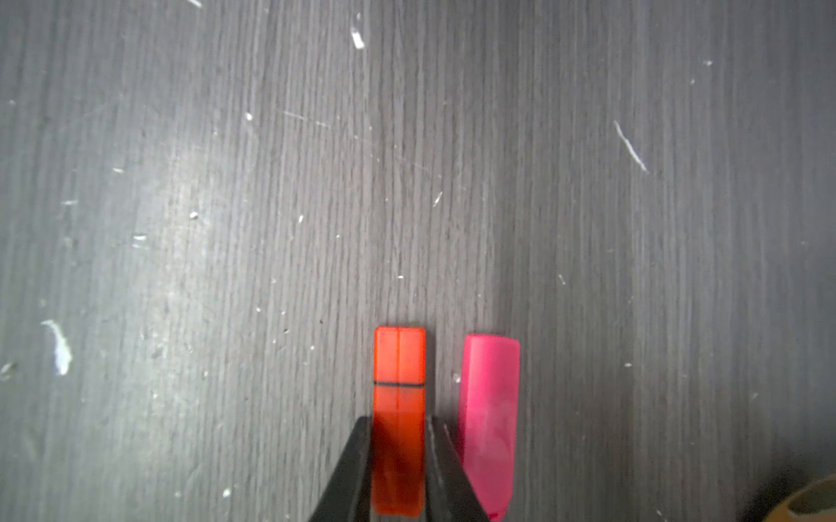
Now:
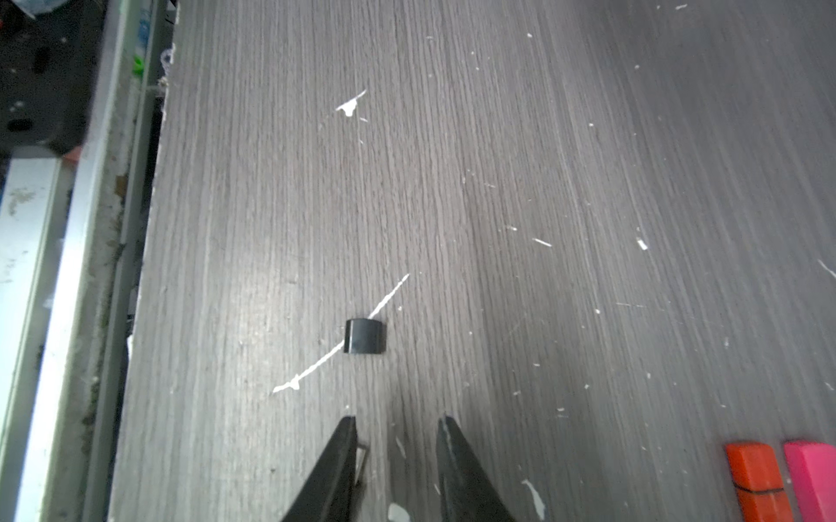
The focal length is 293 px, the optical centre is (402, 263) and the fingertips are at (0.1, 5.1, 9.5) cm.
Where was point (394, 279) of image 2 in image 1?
out of view
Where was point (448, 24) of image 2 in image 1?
out of view
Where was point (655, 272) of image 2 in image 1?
[363, 83]
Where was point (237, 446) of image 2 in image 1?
out of view
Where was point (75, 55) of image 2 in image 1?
out of view
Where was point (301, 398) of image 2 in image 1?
out of view
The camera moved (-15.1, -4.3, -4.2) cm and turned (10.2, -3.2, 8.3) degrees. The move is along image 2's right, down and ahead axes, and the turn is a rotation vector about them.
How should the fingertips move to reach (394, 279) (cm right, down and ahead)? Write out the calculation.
Same point in image 1: out of view, so can't triangulate
Depth by eye ≈ 14.6 cm
Right of the camera = (x - centre x) * depth / focal length = (394 - 402) * 14.6 / 293 = -0.4 cm
Down from the camera = (y - centre y) * depth / focal length = (279 - 263) * 14.6 / 293 = 0.8 cm
Offset = (right, down, depth) - fingertips = (-0.4, 0.8, 14.6) - (0.1, 5.1, 9.5) = (-0.5, -4.3, 5.1) cm
Between the fingers? no
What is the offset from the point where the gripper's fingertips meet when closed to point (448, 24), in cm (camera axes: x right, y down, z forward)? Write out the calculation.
Same point in image 1: out of view, so can't triangulate
Depth by eye ≈ 18.5 cm
Right of the camera ≈ 2.9 cm
Down from the camera ≈ -14.1 cm
Offset = (right, down, depth) - fingertips = (2.9, -14.1, 18.5) - (0.1, 5.1, 9.5) = (2.8, -19.2, 9.0) cm
Between the fingers? no
